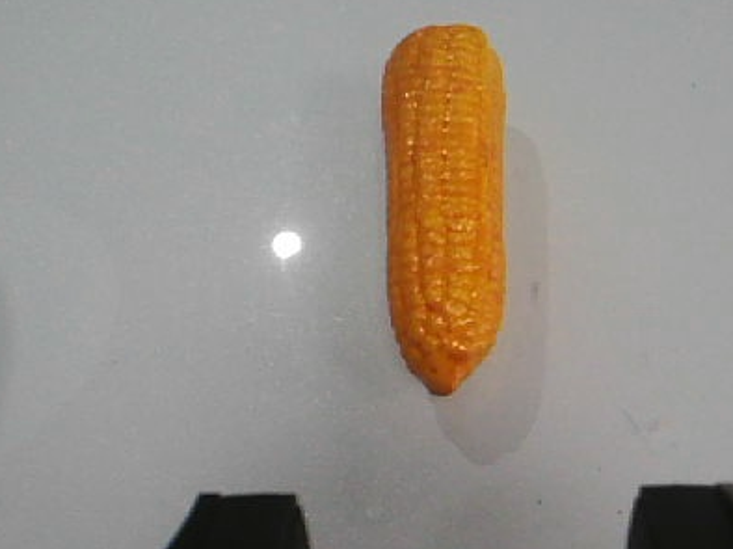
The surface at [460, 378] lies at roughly 294 millimeters from the camera.
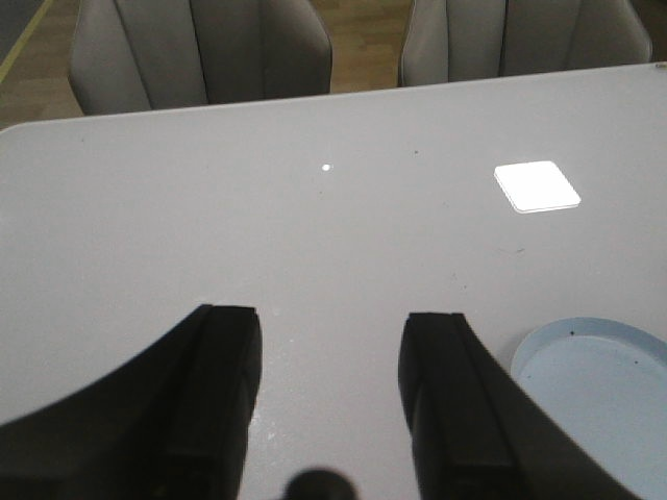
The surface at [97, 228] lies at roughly 631 millimeters from the camera.
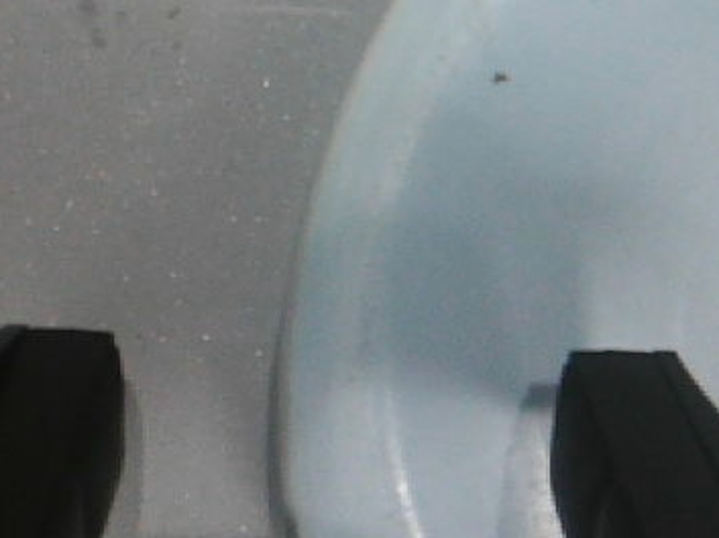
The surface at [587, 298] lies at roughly 140 millimeters from the camera.
